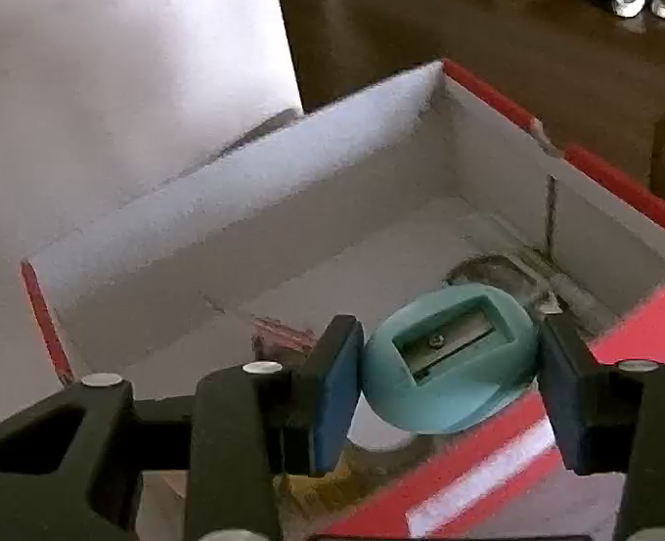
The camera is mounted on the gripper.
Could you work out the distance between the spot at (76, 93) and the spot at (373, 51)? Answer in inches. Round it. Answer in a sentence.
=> A straight line from the spot at (76, 93) to the spot at (373, 51) would be 46 in long.
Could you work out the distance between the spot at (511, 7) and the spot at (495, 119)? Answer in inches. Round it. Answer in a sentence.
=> A straight line from the spot at (511, 7) to the spot at (495, 119) would be 76 in long.
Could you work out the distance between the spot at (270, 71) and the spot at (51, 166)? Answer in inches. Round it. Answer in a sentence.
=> A straight line from the spot at (270, 71) to the spot at (51, 166) would be 18 in long.
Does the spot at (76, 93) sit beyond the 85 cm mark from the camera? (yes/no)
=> yes
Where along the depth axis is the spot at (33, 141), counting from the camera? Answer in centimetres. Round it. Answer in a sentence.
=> The spot at (33, 141) has a depth from the camera of 110 cm.
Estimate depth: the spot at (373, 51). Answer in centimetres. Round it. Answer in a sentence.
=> The spot at (373, 51) sits 209 cm from the camera.
